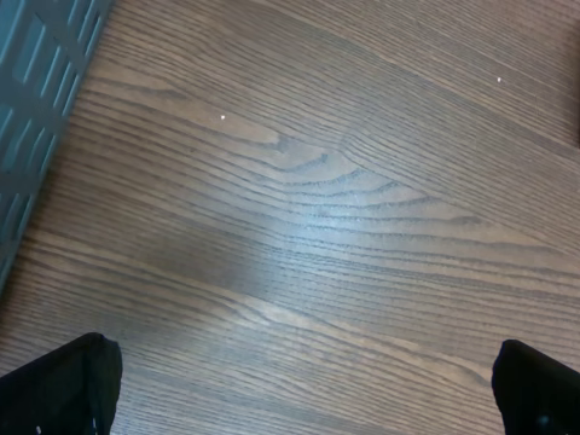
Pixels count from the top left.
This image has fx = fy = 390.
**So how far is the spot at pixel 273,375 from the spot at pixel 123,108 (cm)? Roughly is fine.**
approximately 22 cm

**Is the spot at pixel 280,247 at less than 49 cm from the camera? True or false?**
true

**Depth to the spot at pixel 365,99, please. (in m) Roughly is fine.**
approximately 0.31 m

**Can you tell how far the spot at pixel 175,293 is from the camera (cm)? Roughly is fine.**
approximately 28 cm

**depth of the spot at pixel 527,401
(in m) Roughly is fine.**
approximately 0.08 m

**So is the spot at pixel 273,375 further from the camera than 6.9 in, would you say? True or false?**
true

